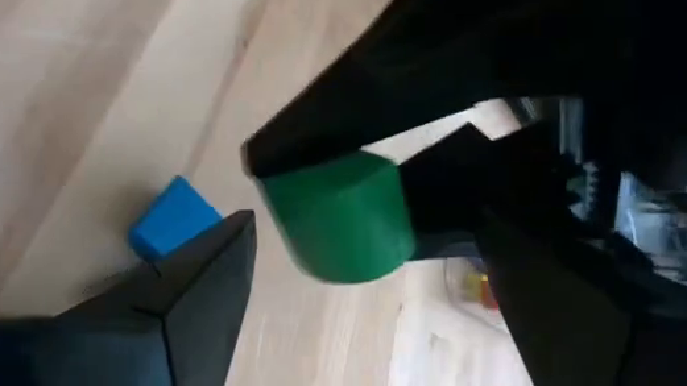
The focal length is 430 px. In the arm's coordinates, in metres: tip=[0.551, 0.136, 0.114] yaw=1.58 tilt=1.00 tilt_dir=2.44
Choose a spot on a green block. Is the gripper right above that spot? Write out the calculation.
Green block: at (339, 218)
Going straight down, the gripper lands at: (365, 222)
Error right in the picture ≈ -0.014 m
Error up in the picture ≈ -0.001 m
Picture right, in the arm's axes = (cos(yaw), sin(yaw)) = (cos(1.58), sin(1.58)) = (-0.009, 1.000)
Picture up, in the arm's axes = (-sin(yaw), cos(yaw)) = (-1.000, -0.009)
Move = error right × picture right + error up × picture up = -0.014 × (-0.009, 1.000) + (-0.001) × (-1.000, -0.009) = (0.001, -0.014) m
New position = tip + move = (0.551, 0.136) + (0.001, -0.014) = (0.552, 0.122) m
Length of the move = √(0.001² + (-0.014)²) = 0.014 m
Lined up (within 0.02 m)? 0.014 < 0.02, so yes
